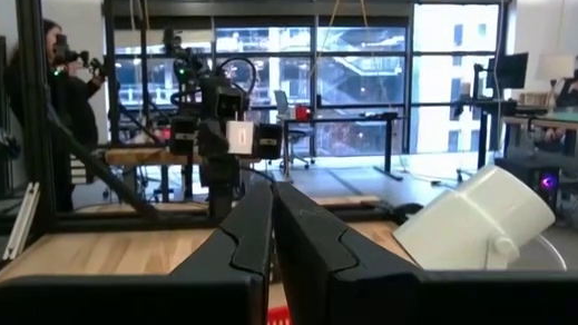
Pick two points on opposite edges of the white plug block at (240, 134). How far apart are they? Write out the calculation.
Actual size ≈ 5.0 cm
Edges: (240, 121), (240, 154)
Apparent size = 154 − 121 = 33 px
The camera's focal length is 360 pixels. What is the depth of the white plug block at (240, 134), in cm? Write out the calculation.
Depth = focal length × actual size / apparent size = 360 × 5.0 / 33 = 54.5 cm
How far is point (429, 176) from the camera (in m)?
3.89
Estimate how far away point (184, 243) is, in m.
0.68
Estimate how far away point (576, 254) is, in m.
2.36
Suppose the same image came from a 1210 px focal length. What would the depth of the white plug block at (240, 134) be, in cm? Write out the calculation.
Depth = focal length × actual size / apparent size = 1210 × 5.0 / 33 = 183.3 cm
